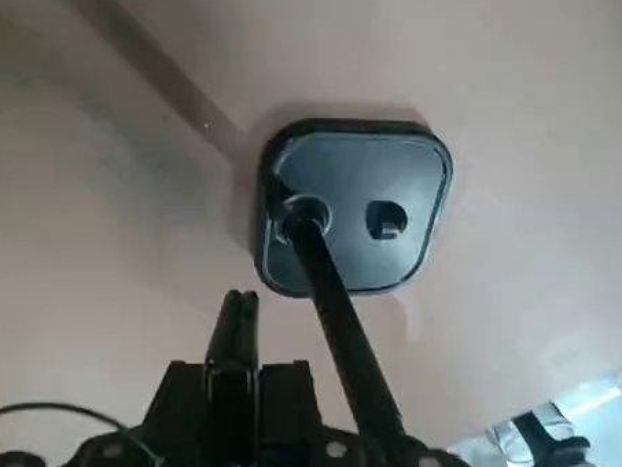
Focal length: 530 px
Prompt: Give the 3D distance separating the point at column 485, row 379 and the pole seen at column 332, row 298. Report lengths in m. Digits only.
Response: 0.34

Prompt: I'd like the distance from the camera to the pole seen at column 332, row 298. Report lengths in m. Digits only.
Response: 0.27

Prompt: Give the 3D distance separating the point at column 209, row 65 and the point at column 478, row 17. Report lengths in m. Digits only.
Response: 0.15

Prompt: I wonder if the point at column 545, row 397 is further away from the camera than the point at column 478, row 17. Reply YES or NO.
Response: YES

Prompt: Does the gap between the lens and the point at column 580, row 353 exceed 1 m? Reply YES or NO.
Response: NO

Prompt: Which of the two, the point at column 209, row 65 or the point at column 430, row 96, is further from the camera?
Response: point at column 430, row 96

